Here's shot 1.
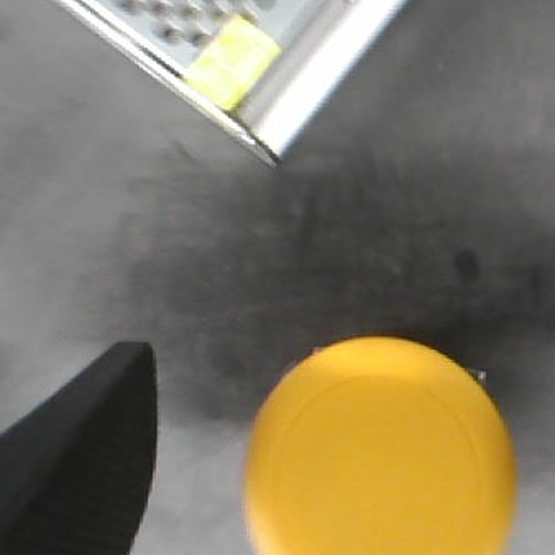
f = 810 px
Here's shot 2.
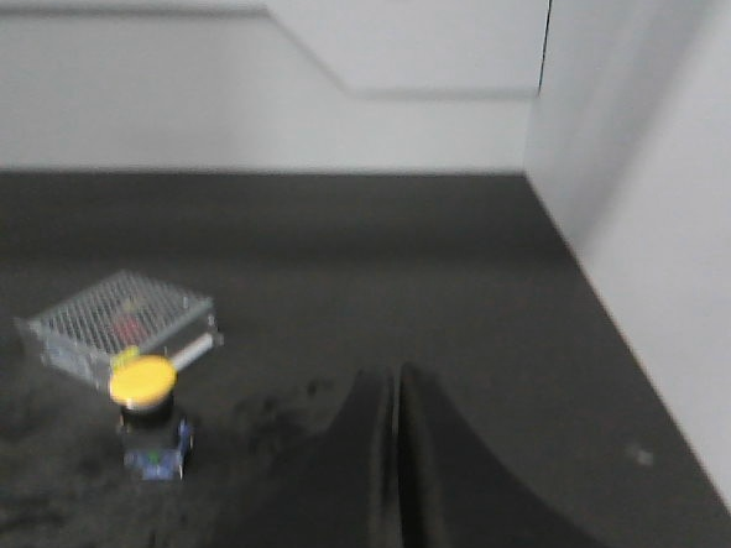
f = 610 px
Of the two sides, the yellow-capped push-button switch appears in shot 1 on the right.
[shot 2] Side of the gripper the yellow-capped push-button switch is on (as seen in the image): left
